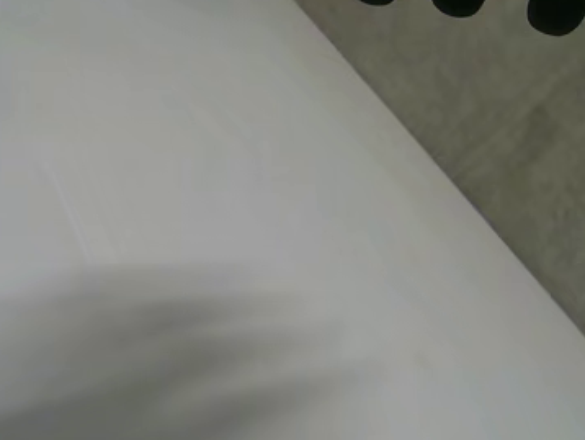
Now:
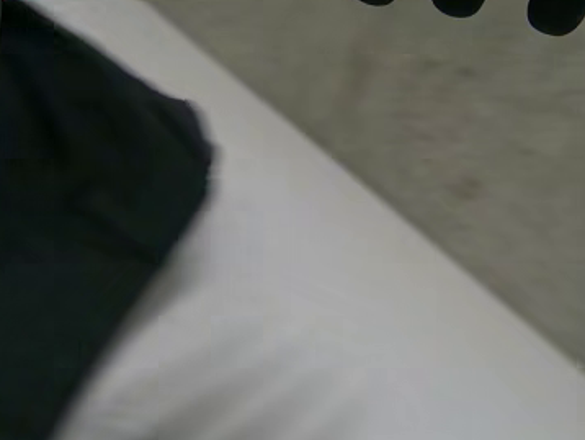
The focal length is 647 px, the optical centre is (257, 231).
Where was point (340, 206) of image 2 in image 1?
[497, 277]
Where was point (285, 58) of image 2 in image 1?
[455, 107]
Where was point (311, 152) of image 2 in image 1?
[467, 212]
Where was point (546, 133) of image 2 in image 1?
out of view
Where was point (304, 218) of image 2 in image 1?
[464, 282]
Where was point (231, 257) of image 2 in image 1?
[394, 310]
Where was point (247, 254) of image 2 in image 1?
[409, 310]
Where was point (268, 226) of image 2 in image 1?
[430, 283]
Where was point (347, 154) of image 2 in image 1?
[505, 221]
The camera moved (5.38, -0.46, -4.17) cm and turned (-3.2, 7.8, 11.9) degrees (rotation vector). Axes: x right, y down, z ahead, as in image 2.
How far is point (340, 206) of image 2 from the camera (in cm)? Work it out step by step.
In image 1: (497, 277)
Lens distortion: small
Without the rotation = (497, 277) rotated by (3.2, -7.8, -11.9) degrees = (402, 200)
Shift in x = 402 - 340 = 62 px
Pixels from centre = 402 - 257 = 145 px
Depth = (focal length * move right - pixels from centre * move ahead) / shift = (647 * 5.38 - 145 * (-4.17)) / 62 = (3480.86 - (-604.65)) / 62 = 4085.51 / 62 = 65.9 cm
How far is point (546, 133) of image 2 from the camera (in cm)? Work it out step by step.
In image 1: out of view, so can't triangulate
Estimated depth: about 64.2 cm
